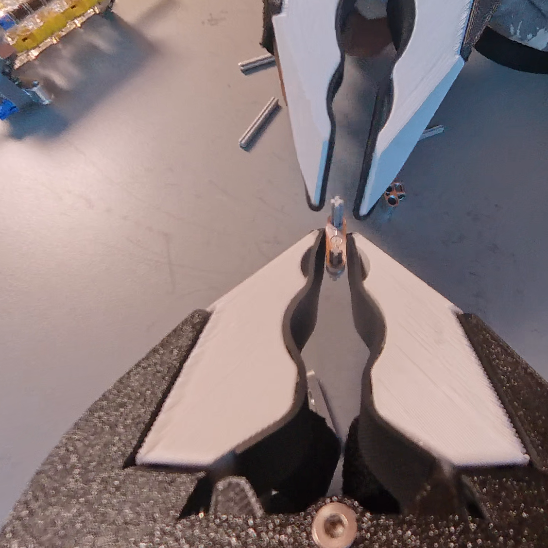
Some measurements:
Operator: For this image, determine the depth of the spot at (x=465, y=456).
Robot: I'd estimate 60 mm.
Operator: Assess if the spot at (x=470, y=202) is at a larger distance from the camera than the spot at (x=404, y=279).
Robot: Yep
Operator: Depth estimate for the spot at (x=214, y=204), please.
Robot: Roughly 203 mm from the viewpoint.
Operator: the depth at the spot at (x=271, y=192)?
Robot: Its depth is about 208 mm.
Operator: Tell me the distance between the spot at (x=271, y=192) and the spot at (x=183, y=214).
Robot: They're about 45 mm apart.
